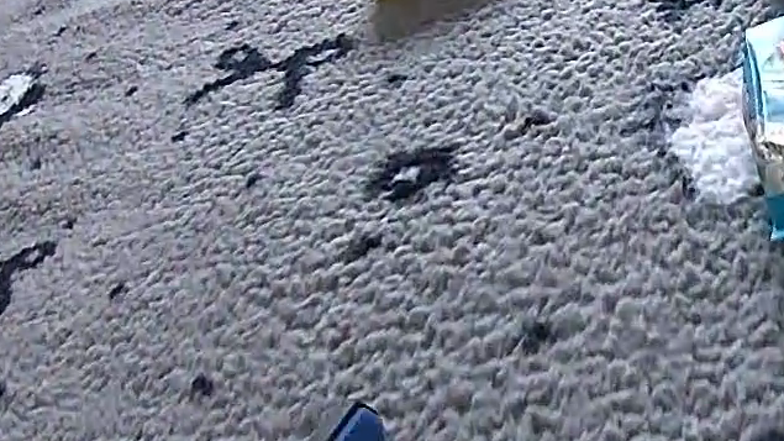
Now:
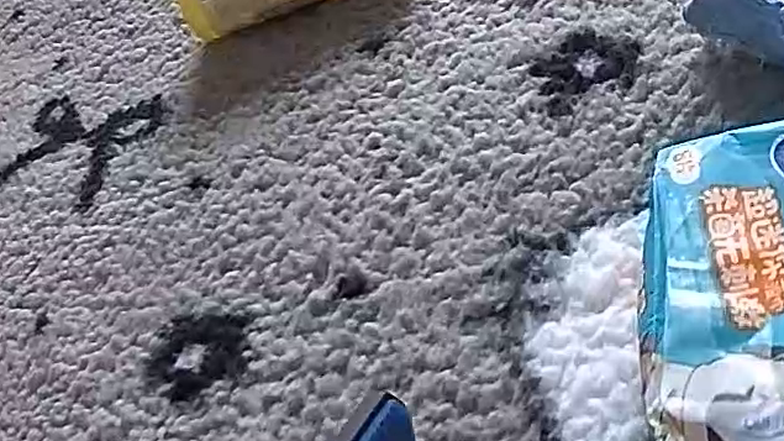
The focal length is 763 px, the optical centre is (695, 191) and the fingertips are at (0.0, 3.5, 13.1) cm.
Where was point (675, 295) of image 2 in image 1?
[767, 91]
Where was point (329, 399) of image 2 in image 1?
[526, 182]
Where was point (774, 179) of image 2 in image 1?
out of view
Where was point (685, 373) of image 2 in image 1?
[779, 125]
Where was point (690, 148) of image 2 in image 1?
[768, 24]
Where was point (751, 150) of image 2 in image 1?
out of view
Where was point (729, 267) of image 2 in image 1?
out of view
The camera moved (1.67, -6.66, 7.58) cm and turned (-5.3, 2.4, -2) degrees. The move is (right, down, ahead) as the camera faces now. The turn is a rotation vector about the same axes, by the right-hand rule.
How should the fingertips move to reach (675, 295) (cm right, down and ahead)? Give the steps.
Match in image 1: (767, 91)
Lens distortion: small
Without the rotation = (767, 91) rotated by (5.3, -2.4, 2) degrees = (740, 21)
Shift in y = 21 − 295 = -274 px
Pixels from centre = 21 − 191 = -170 px
Depth = (focal length × move down − pixels from centre × move ahead) / shift = (763 × (-6.66) − (-170) × 7.58) / (-274) = (-5081.58 − (-1288.6)) / (-274) = -3792.98 / (-274) = 13.8 cm
Right of the camera = (x − centre x) × depth / focal length = (675 − 695) × 13.8 / 763 = -0.4 cm
Down from the camera = (y − centre y) × depth / focal length = (295 − 191) × 13.8 / 763 = 1.9 cm
From the fingertips = (right, down, depth) − fingertips = (-0.4, 1.9, 13.8) − (0.0, 3.5, 13.1) = (-0.4, -1.6, 0.7) cm
Would closing now pinch that exact spot? maybe
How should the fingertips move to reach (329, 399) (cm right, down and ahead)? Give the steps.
Match in image 1: (526, 182)
Lens distortion: too large to triangulate
Depth by eye ≈ 13.8 cm
Right of the camera ≈ -7.5 cm
Down from the camera ≈ 4.2 cm
From the fingertips = (right, down, depth) − fingertips = (-7.5, 4.2, 13.8) − (0.0, 3.5, 13.1) = (-7.5, 0.7, 0.7) cm
Would closing now pinch that exact spot? no
